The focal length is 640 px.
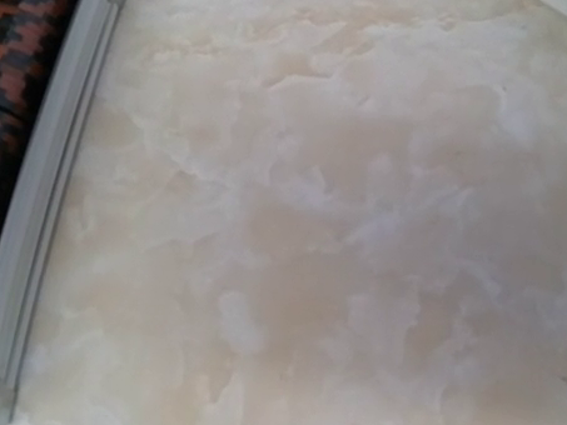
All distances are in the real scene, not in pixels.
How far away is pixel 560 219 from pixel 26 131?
21.1 cm

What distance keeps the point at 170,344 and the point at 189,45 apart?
0.425 feet

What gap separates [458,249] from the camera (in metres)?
0.237

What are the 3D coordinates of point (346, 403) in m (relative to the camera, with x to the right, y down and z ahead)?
(0.022, 0.069, 0.224)

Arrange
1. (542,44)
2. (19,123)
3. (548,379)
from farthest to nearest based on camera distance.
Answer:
(542,44), (19,123), (548,379)

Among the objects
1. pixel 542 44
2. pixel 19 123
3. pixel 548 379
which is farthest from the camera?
pixel 542 44

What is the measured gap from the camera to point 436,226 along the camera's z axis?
240mm

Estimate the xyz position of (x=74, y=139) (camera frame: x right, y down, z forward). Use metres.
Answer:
(-0.088, -0.031, 0.262)

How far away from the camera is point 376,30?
26.9 cm

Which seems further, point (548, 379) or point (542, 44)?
point (542, 44)

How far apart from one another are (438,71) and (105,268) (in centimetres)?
15.8

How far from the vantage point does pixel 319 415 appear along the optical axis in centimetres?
22.3

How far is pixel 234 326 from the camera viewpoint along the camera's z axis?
0.237m

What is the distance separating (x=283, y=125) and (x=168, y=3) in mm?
85

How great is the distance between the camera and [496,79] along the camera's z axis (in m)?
0.257

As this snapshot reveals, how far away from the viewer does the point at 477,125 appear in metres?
0.251

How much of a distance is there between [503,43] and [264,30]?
0.340 feet

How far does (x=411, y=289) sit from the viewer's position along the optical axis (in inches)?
9.21

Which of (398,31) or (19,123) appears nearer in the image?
(19,123)

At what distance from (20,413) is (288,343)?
0.110m

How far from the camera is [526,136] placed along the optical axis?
248mm

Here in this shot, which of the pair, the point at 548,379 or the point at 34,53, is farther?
the point at 34,53

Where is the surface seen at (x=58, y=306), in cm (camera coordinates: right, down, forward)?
(-9.0, 3.7, 24.7)
